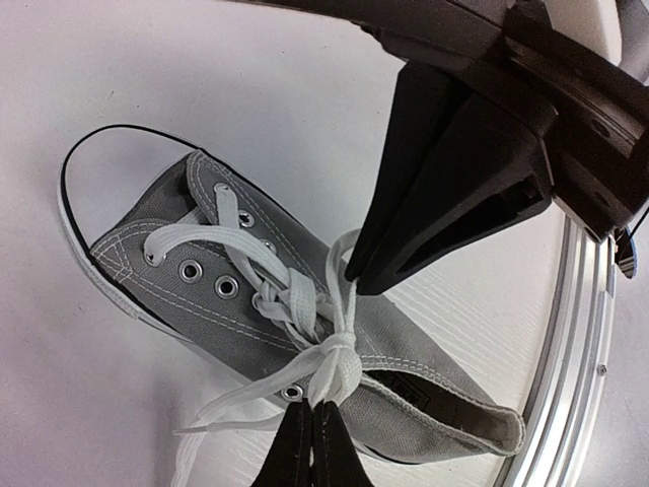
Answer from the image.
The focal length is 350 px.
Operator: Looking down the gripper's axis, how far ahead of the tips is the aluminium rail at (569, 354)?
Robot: About 10.0 centimeters along the axis.
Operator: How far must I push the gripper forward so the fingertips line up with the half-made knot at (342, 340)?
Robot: I'd say 2.2 centimeters.
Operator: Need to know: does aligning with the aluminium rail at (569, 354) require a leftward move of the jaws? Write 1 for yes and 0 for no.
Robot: 0
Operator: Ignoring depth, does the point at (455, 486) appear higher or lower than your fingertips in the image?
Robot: In the image, the point at (455, 486) appears lower than the fingertips.
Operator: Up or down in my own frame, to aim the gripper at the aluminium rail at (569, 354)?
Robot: Move the gripper down.
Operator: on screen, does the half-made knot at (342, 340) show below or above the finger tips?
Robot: In the 2D image, the half-made knot at (342, 340) is above the finger tips.
